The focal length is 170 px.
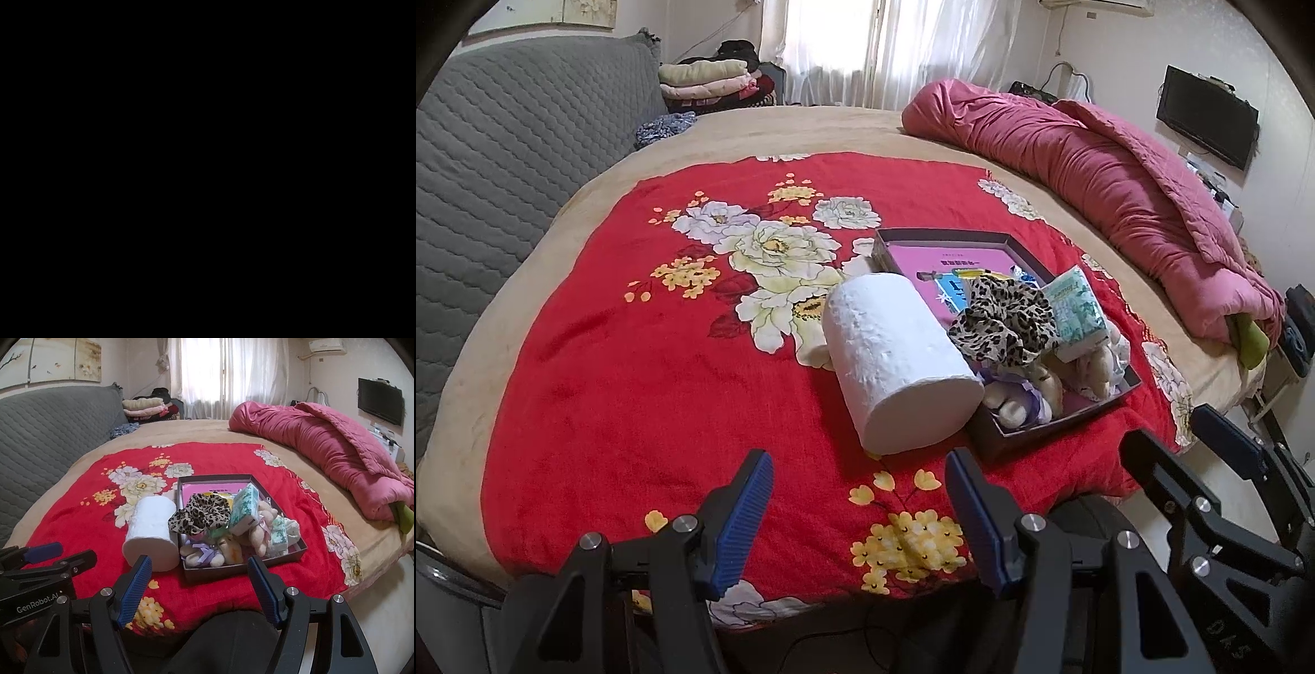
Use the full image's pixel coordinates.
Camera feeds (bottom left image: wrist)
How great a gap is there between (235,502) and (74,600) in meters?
0.258

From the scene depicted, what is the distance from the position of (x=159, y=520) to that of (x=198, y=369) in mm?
2922

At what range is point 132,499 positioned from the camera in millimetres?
436

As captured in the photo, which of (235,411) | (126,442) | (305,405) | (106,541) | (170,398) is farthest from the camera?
(170,398)

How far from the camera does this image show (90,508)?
397 millimetres

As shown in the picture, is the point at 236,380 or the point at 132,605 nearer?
the point at 132,605

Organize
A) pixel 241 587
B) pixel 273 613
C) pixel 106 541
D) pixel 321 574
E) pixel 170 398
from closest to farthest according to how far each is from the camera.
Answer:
pixel 273 613, pixel 241 587, pixel 321 574, pixel 106 541, pixel 170 398

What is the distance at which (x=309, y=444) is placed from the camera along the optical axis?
70.6 cm

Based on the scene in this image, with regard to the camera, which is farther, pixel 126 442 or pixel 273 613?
pixel 126 442

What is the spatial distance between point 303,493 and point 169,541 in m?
0.438

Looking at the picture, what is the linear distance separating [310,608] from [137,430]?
1.712 m

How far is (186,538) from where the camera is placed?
27.6cm

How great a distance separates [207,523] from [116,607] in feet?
0.606

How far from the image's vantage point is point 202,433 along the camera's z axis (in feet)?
3.623

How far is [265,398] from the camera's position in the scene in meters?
2.524

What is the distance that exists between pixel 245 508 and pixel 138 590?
0.185 m

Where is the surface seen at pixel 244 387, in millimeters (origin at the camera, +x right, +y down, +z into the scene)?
(666, -2080, 2362)

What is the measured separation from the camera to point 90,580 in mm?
232

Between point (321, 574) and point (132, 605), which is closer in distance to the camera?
point (132, 605)

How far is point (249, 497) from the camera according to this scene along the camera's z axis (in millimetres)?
253

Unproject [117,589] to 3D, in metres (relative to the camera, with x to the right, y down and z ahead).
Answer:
(-0.048, 0.045, 0.073)

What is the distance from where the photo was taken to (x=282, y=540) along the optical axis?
0.257 m

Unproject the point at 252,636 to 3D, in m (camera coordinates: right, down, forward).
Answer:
(0.058, 0.160, 0.157)
